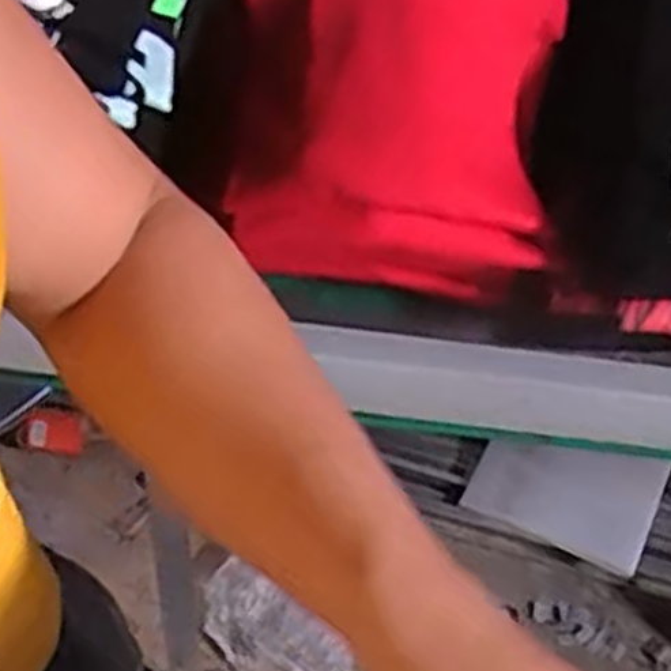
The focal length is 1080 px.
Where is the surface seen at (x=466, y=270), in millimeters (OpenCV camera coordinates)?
(80, -40, 666)

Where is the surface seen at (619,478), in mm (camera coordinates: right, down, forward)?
(390, 196, 1483)

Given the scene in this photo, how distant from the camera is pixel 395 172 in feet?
1.958

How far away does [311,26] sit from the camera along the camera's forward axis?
0.618m

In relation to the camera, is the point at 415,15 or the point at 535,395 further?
the point at 535,395

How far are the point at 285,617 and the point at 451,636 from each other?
3.776ft

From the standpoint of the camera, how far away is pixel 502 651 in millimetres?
326

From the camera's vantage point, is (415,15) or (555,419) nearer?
(415,15)

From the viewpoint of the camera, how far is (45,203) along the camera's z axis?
0.397 meters

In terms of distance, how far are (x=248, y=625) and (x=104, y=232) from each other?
1.113 m

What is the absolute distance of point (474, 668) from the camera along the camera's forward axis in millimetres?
316

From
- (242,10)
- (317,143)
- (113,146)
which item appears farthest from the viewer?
(242,10)

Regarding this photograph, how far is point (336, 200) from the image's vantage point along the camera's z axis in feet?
1.952

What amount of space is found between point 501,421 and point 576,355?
6.4cm

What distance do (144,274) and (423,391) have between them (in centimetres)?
33.0

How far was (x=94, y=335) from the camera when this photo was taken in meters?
0.411

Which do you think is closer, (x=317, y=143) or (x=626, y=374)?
(x=317, y=143)

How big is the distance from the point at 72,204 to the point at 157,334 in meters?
0.058

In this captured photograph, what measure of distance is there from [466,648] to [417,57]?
38.2cm

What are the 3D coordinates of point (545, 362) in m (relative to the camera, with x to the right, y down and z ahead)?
(0.133, 0.017, 0.688)

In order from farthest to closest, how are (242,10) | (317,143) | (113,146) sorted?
(242,10)
(317,143)
(113,146)

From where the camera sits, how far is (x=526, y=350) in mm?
685

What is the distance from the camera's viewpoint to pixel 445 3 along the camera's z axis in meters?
0.625
